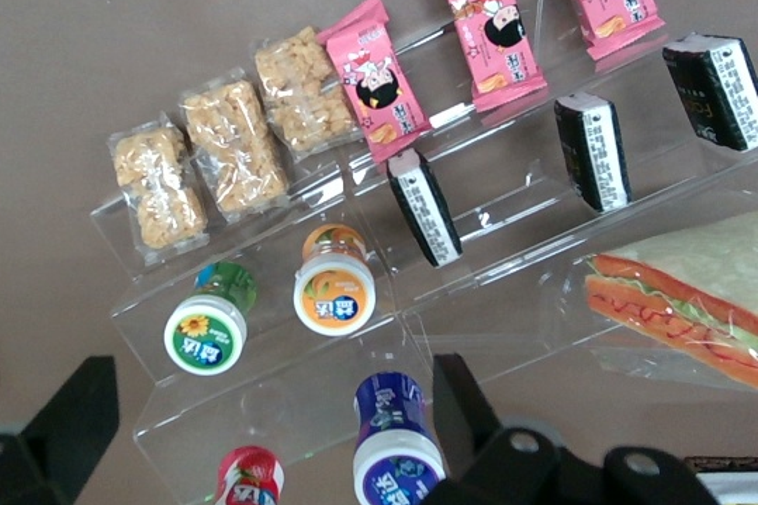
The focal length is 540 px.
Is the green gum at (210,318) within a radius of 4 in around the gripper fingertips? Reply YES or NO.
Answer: NO.
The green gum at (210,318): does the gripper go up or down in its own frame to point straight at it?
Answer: Down.
